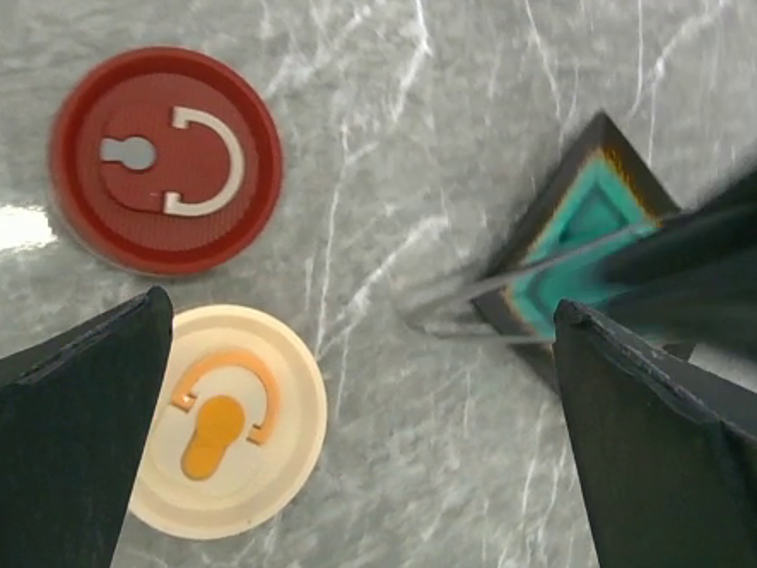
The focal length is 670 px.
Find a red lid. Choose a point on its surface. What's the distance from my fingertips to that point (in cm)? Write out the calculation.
Where the fingertips would meet: at (360, 311), depth ≈ 14.9 cm
Red lid: at (163, 154), depth ≈ 33.5 cm
Forward = object depth − fingertip depth = 33.5 − 14.9 = 18.6 cm
Right of the fingertips ≈ -10.6 cm
Down from the fingertips ≈ -5.6 cm
Straight-line distance = √(forward² + right² + down²) = √(18.6² + (-10.6)² + (-5.6)²) = 22.1 cm
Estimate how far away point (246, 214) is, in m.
0.36
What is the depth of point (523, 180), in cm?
53.3
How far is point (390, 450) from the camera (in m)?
0.46
